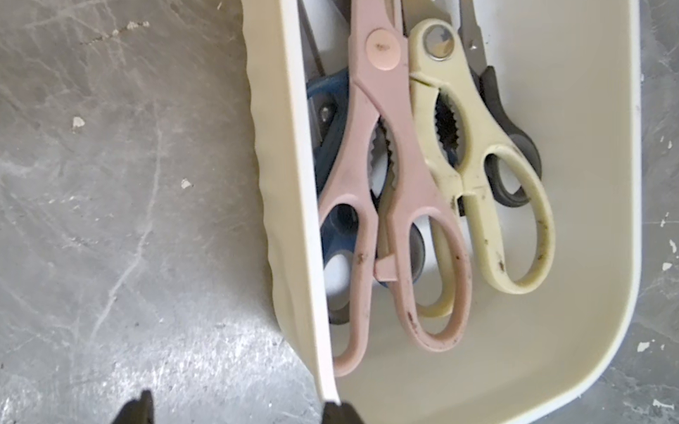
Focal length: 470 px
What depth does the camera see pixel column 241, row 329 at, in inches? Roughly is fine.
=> Roughly 9 in.
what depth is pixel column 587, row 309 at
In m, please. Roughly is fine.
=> The depth is 0.25 m.
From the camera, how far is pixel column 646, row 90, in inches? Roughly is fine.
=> Depth: 14 in.
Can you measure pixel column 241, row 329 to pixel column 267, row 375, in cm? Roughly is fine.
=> Straight line: 3 cm.
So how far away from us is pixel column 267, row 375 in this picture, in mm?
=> It's 227 mm away.
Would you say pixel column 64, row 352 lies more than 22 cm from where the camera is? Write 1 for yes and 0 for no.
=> 0
